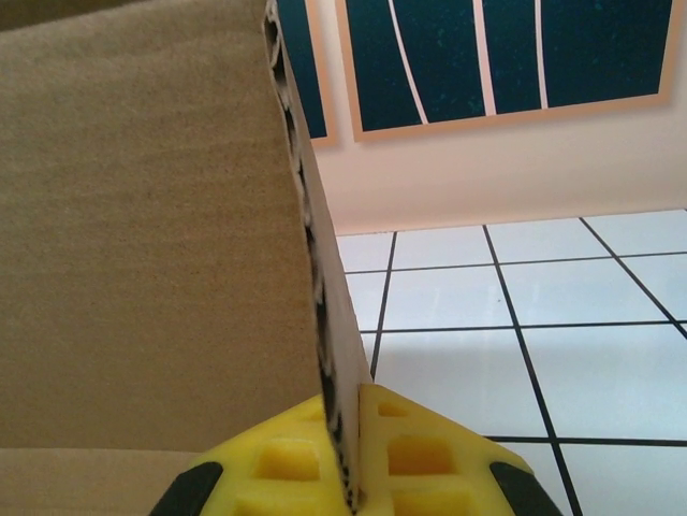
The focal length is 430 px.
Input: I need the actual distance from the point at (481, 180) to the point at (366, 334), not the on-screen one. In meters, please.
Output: 0.278
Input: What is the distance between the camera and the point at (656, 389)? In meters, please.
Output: 0.229
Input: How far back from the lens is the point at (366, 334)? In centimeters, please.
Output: 31.4
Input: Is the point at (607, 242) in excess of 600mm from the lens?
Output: no
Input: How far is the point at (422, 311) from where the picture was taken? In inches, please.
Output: 13.1
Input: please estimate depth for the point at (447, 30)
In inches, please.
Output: 17.3
